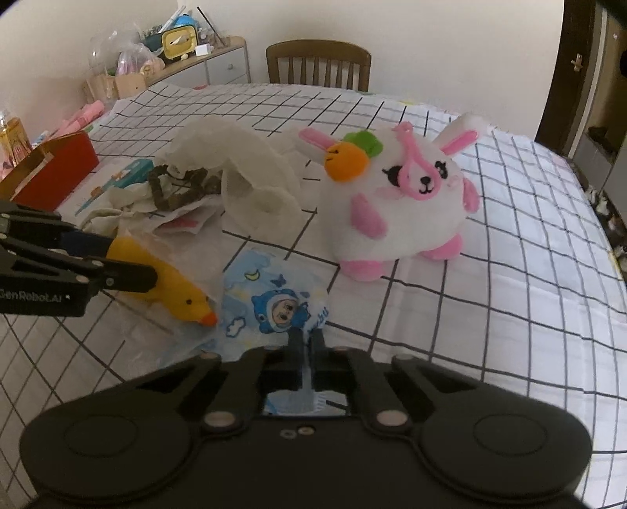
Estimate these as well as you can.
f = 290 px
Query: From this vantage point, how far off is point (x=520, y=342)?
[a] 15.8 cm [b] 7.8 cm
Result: a
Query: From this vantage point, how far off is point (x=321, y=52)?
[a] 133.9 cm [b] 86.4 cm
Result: b
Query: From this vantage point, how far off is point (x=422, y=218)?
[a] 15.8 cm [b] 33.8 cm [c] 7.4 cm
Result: a
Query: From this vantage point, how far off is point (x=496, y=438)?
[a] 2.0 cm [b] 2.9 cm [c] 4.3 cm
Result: c
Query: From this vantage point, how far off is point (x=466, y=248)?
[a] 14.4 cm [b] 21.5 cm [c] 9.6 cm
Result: b
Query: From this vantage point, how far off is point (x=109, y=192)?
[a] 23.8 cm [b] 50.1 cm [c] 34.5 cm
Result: a
